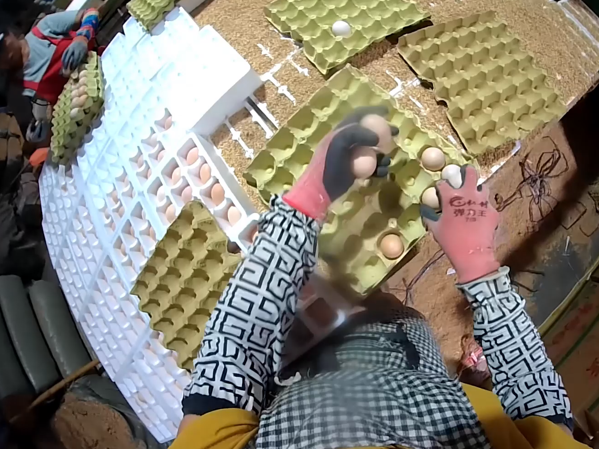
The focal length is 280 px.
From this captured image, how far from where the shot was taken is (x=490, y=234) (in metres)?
0.297

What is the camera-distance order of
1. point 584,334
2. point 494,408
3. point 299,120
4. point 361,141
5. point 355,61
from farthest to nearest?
1. point 584,334
2. point 355,61
3. point 299,120
4. point 361,141
5. point 494,408

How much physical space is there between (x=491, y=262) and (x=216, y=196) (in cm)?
48.4

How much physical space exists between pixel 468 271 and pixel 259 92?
1.746 ft

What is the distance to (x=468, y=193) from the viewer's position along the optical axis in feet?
1.004

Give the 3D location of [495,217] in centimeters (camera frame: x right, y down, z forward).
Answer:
(24.9, -1.4, 29.7)

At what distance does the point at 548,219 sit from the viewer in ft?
3.332

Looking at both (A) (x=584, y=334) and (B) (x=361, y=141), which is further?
(A) (x=584, y=334)

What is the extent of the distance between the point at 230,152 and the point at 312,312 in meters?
0.370

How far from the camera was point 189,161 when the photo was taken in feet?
1.801

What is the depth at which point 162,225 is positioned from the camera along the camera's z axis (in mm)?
540

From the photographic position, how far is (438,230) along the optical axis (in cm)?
33.4

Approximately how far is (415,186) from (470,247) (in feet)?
0.549

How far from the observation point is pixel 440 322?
1165 mm

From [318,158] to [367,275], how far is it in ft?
0.724

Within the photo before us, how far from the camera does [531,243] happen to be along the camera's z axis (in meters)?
1.049

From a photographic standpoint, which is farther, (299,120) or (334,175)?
(299,120)

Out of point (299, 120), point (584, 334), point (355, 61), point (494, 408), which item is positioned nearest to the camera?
point (494, 408)

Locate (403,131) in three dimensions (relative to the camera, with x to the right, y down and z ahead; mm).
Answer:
(166, -158, 425)

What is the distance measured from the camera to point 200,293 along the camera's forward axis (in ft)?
1.586

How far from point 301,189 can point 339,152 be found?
0.197 ft

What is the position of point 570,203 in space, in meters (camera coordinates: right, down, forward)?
(1.430, -0.163, 0.971)
